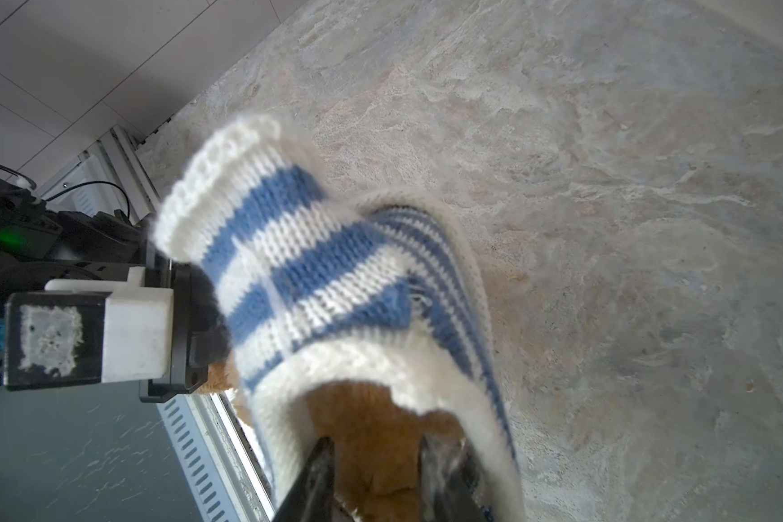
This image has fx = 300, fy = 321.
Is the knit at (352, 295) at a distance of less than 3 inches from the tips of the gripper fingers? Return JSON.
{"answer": true}
